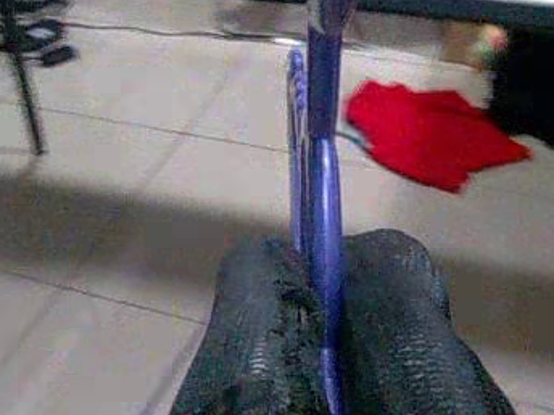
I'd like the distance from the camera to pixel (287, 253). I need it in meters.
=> Around 0.084 meters.
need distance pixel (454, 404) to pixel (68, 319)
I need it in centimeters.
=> Around 115.8 centimeters.
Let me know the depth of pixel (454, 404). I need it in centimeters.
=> Around 6.0 centimeters.
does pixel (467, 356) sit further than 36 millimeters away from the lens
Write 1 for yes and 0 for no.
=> 1
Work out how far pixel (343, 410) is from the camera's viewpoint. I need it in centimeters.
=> Around 6.6 centimeters.
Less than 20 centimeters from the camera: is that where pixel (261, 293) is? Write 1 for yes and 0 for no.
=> 1
